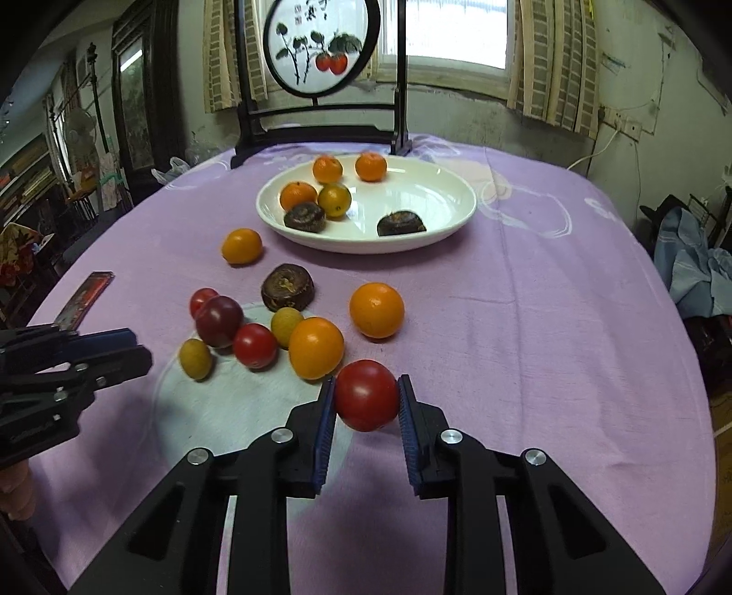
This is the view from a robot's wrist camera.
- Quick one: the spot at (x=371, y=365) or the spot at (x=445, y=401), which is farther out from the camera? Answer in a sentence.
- The spot at (x=445, y=401), it's more distant.
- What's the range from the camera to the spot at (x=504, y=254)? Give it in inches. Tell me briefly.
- Roughly 10.5 inches from the viewpoint.
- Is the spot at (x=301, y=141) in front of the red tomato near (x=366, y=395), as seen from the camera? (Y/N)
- N.
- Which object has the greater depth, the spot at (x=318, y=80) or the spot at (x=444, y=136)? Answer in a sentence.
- That's the spot at (x=444, y=136).
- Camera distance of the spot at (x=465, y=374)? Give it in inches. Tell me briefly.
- About 7.1 inches from the camera.
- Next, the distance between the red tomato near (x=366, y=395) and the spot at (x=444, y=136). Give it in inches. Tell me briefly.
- 44.8 inches
